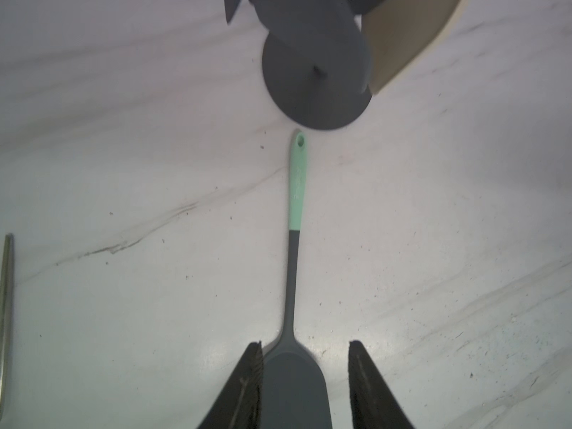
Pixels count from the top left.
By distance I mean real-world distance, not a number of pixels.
Q1. Distance from the point at (529, 299) to the point at (396, 237)?
A1. 22.7 cm

Q2. Tell me how far into the scene the point at (396, 237) sits, measured from the camera.
A2. 29.3 cm

Q3. I want to know how far the point at (30, 329) is from the point at (496, 391).
A3. 54.7 cm

Q4. What's the length of the vector from the point at (190, 285) to the point at (50, 223)?
A4. 14.1 cm

